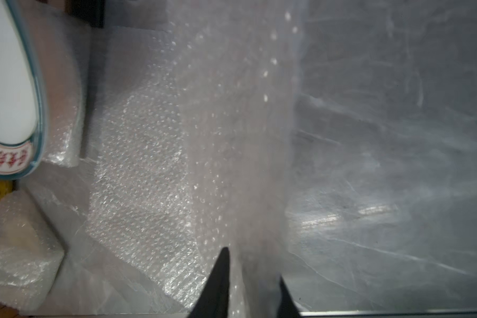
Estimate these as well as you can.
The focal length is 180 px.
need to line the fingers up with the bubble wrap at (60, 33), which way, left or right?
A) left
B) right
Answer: A)
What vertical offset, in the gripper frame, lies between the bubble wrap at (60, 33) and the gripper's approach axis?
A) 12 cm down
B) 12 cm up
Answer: B)
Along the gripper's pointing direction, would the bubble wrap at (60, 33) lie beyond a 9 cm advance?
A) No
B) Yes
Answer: B)
